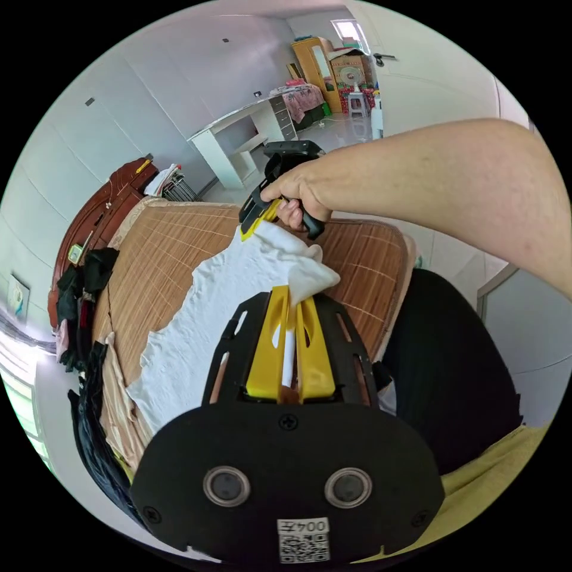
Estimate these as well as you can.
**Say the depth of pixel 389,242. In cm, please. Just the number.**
39.0

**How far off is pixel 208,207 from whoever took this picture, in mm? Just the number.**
840

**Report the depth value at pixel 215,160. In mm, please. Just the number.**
1928

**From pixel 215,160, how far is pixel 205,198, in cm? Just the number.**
78.6

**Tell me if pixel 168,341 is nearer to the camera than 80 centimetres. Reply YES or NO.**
YES

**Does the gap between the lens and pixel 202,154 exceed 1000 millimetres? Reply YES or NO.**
YES

